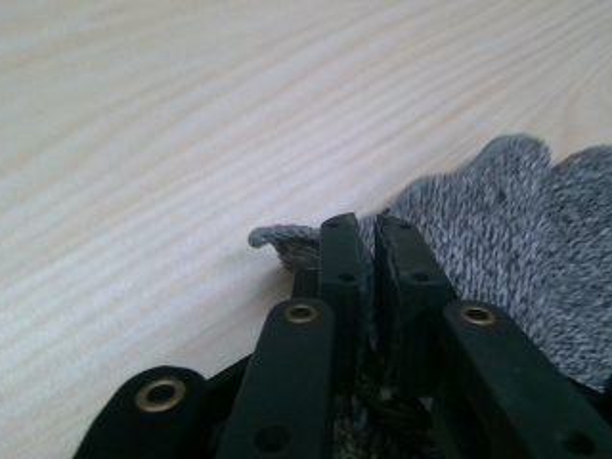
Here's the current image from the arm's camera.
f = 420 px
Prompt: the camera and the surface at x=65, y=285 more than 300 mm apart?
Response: No

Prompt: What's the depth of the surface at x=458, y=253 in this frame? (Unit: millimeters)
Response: 112 mm

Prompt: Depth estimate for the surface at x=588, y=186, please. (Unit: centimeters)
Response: 13.6 cm

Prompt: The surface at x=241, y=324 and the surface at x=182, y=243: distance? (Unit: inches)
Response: 1.4 in

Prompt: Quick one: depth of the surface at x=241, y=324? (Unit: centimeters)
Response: 13.5 cm

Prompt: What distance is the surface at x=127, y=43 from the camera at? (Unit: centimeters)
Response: 19.4 cm

